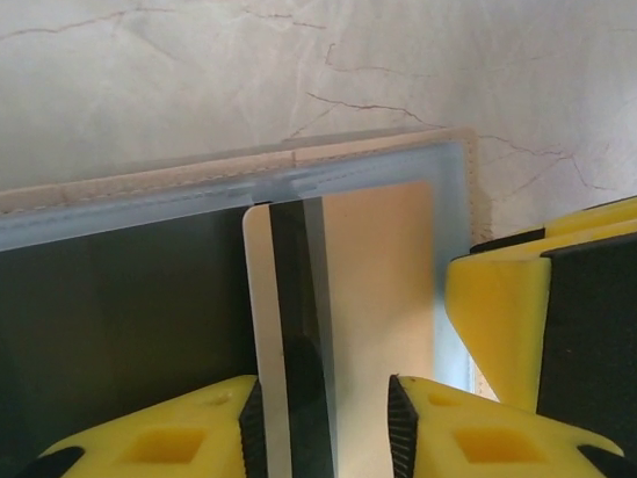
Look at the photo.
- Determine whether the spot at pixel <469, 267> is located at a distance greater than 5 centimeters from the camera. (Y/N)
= Y
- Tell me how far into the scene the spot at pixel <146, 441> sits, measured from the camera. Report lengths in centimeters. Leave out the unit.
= 6.9
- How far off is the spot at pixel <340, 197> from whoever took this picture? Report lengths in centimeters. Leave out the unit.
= 10.3
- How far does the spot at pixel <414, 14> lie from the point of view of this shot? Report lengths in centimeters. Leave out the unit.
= 10.9
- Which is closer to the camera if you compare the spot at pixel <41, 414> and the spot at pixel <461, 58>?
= spot at pixel <41, 414>
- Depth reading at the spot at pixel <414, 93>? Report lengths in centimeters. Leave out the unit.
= 11.3
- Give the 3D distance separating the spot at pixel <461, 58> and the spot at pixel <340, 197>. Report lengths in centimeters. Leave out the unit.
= 5.4
